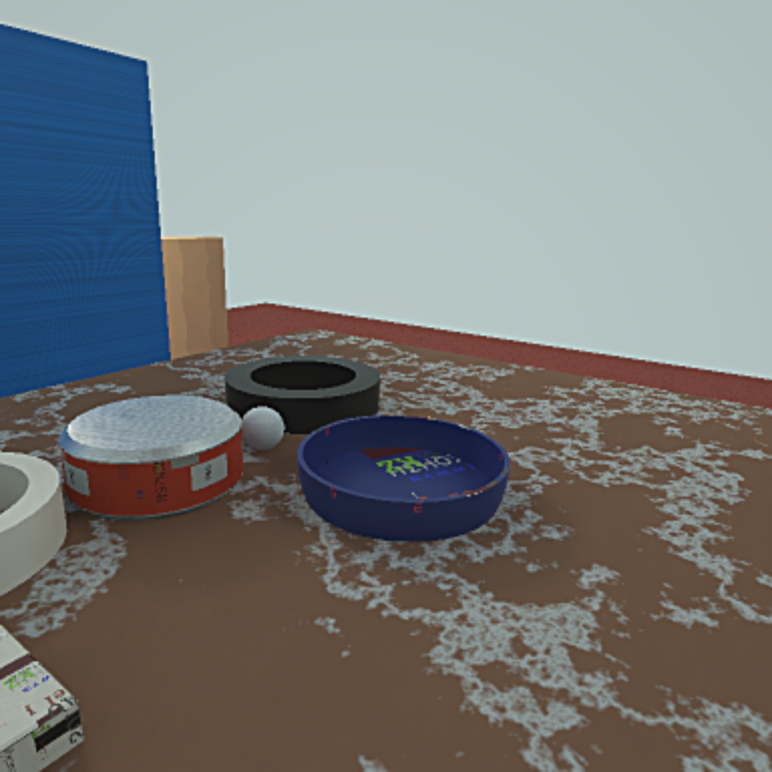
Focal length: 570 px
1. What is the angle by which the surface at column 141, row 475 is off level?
90 degrees
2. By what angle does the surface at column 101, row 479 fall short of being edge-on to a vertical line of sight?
0 degrees
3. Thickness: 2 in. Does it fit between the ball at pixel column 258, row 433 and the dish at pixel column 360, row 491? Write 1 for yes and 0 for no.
0
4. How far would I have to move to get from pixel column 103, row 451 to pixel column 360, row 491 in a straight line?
5 in
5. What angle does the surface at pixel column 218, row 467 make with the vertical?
0 degrees
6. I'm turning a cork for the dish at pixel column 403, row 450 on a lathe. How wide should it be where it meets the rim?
4 in
